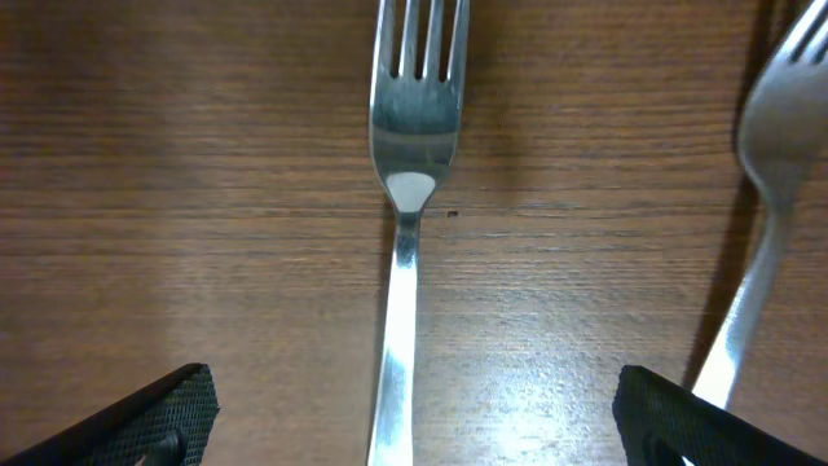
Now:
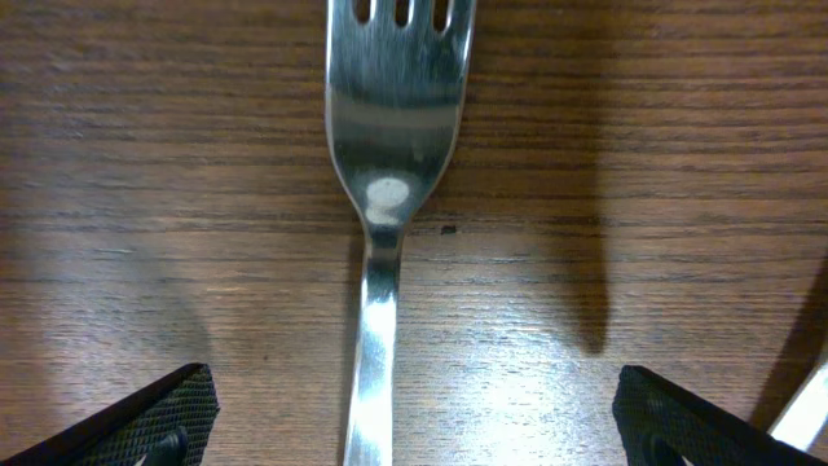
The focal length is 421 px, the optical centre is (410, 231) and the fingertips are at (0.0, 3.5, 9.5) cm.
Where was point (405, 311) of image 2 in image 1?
[423, 275]
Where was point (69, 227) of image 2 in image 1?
[189, 215]
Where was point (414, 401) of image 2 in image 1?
[430, 347]
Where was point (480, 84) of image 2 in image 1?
[471, 114]
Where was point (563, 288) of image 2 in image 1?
[536, 256]
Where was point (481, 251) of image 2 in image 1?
[476, 230]
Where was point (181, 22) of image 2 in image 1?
[277, 80]
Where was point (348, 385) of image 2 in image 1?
[381, 335]
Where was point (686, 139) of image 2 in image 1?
[614, 148]
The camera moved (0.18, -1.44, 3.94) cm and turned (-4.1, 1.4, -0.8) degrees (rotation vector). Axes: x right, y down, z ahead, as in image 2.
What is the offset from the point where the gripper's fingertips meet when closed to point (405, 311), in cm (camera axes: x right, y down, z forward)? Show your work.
In image 1: (423, 275)
Lens distortion: small
Corrected for the turn = (423, 275) rotated by (4.1, -1.4, 0.8) degrees = (412, 245)
Parallax in y = 245 - 311 = -66 px
Pixels from centre = 245 - 231 = 14 px
Depth = (focal length · move down - pixels from centre · move ahead) / parallax = (421 · (-1.44) - 14 · 3.94) / (-66) = (-606.24 - 55.16) / (-66) = -661.4 / (-66) = 10.0 cm
Right of the camera = (x - centre x) · depth / focal length = (405 - 410) · 10.0 / 421 = -0.1 cm
Down from the camera = (y - centre y) · depth / focal length = (311 - 231) · 10.0 / 421 = 1.9 cm
Offset = (right, down, depth) - fingertips = (-0.1, 1.9, 10.0) - (0.0, 3.5, 9.5) = (-0.1, -1.6, 0.5) cm
Between the fingers? maybe
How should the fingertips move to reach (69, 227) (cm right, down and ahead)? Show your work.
In image 1: (189, 215)
Lens distortion: small
Corrected for the turn = (189, 215) rotated by (4.1, -1.4, 0.8) degrees = (175, 181)
Parallax in x = 175 - 69 = 106 px
Pixels from centre = 175 - 410 = -235 px
Depth = (focal length · move right - pixels from centre · move ahead) / parallax = (421 · 0.18 - (-235) · 3.94) / 106 = (75.78 - (-925.9)) / 106 = 1001.68 / 106 = 9.4 cm
Right of the camera = (x - centre x) · depth / focal length = (69 - 410) · 9.4 / 421 = -7.6 cm
Down from the camera = (y - centre y) · depth / focal length = (227 - 231) · 9.4 / 421 = -0.1 cm
Offset = (right, down, depth) - fingertips = (-7.6, -0.1, 9.4) - (0.0, 3.5, 9.5) = (-7.6, -3.6, -0.1) cm
Between the fingers? no
